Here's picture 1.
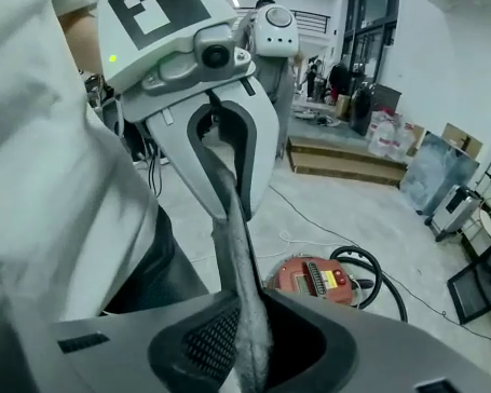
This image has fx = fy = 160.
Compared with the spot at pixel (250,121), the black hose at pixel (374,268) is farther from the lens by 56.7 centimeters.
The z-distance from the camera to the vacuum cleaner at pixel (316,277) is 43.9 centimeters.
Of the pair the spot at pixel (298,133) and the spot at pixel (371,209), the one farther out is the spot at pixel (298,133).
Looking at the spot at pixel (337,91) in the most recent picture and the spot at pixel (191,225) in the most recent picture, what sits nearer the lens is the spot at pixel (191,225) in the most recent picture.
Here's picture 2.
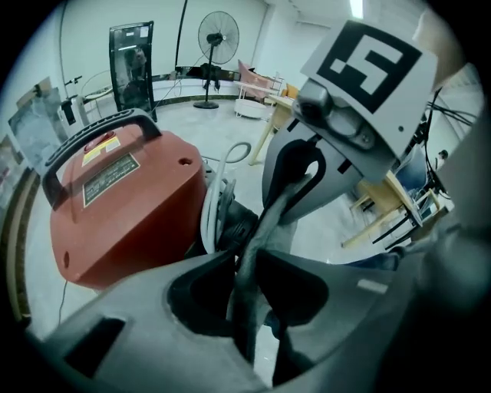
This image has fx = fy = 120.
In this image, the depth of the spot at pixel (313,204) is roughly 10.0 centimeters.
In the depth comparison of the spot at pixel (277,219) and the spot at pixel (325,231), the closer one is the spot at pixel (277,219).
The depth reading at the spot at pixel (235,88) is 204.7 centimeters.
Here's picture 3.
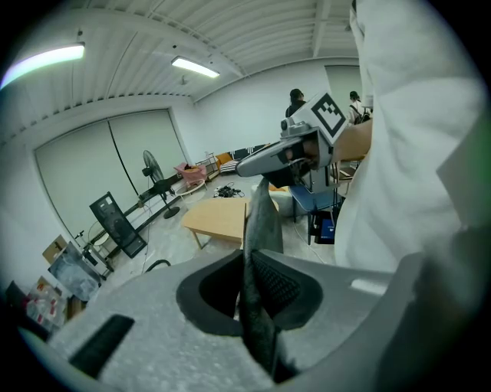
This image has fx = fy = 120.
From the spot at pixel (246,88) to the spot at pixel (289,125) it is 369.1 centimeters.
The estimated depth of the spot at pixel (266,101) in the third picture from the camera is 262.9 centimeters.
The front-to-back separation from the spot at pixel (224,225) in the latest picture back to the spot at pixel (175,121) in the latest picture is 192.8 centimeters.
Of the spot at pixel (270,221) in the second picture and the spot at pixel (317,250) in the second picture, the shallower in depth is the spot at pixel (270,221) in the second picture.
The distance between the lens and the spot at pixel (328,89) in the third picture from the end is 446.0 centimeters.
